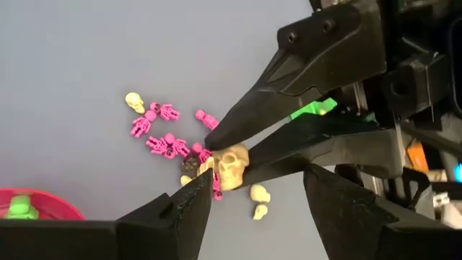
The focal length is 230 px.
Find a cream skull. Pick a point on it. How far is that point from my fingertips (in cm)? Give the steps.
Where the fingertips would meet: at (254, 173), depth ~ 11.0 cm
Cream skull: at (232, 157), depth ~ 10.4 cm
Ahead = object depth - fingertip depth = 10.4 - 11.0 = -0.6 cm
Right of the fingertips ~ -1.1 cm
Down from the fingertips ~ -0.8 cm
Total distance = sqrt(ahead**2 + right**2 + down**2) = sqrt((-0.6)**2 + (-1.1)**2 + (-0.8)**2) = 1.5 cm
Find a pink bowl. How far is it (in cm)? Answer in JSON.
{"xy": [55, 209], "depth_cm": 19.5}
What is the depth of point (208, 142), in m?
0.10
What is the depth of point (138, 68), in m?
0.27
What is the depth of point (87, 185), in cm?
22.7
